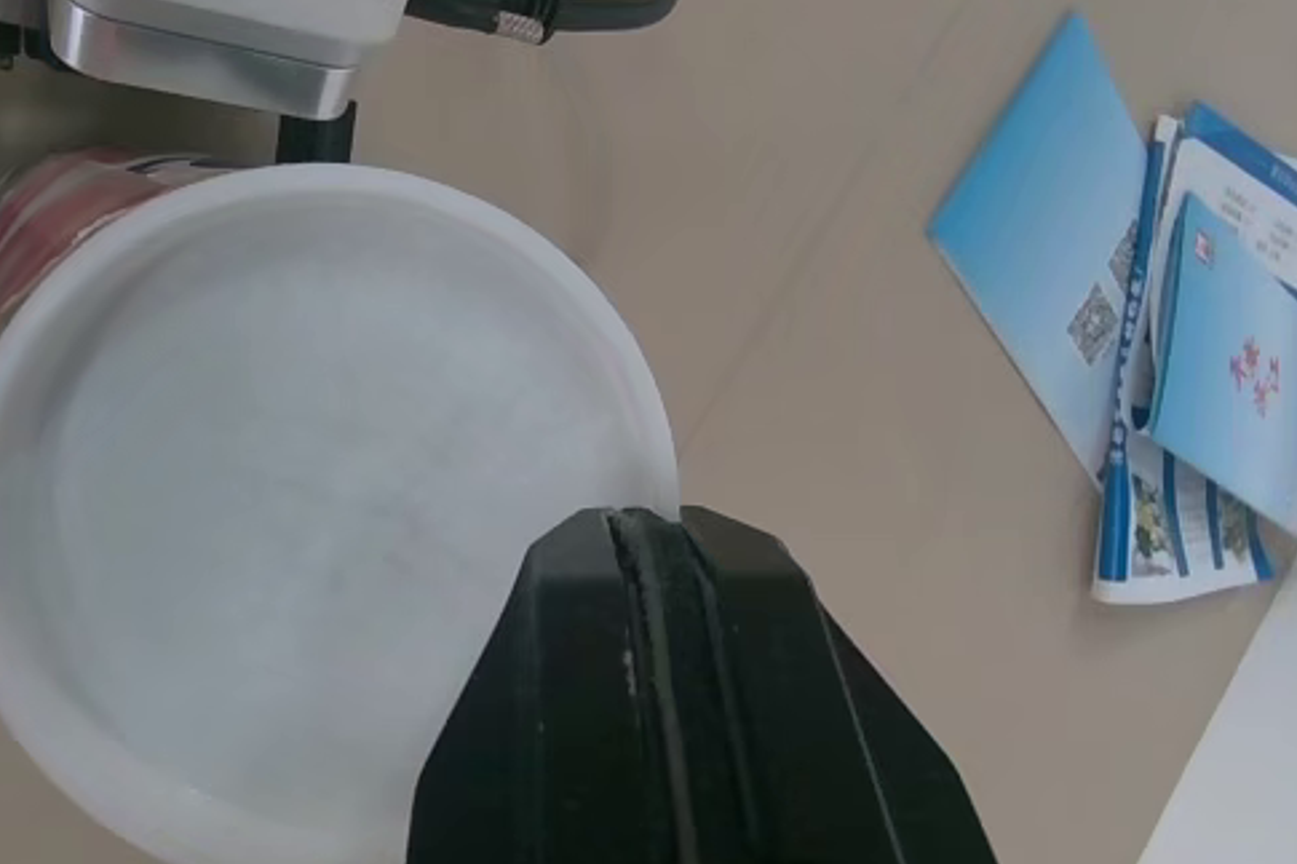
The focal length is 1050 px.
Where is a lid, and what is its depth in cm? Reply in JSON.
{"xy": [290, 525], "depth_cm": 10.3}
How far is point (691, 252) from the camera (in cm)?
30.7
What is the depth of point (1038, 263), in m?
0.39
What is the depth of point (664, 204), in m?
0.30
